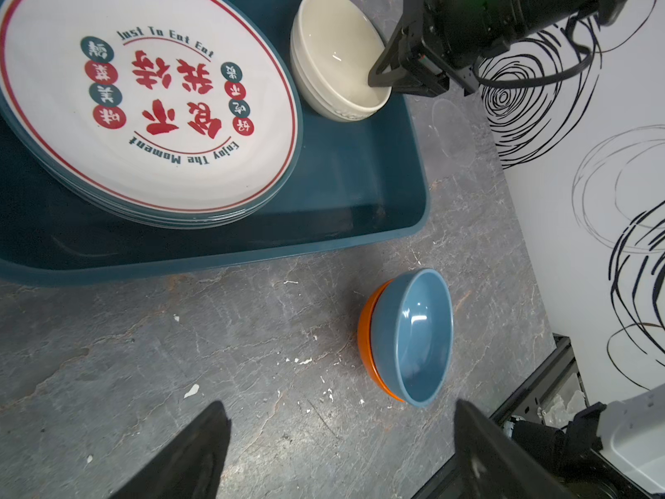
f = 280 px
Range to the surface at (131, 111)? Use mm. 216 mm
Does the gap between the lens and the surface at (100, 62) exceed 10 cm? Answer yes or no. yes
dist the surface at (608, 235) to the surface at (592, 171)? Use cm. 11.7 cm
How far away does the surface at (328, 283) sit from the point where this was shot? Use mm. 306 mm
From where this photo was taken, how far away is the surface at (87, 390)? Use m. 0.192 m
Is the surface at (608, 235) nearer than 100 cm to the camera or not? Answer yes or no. yes
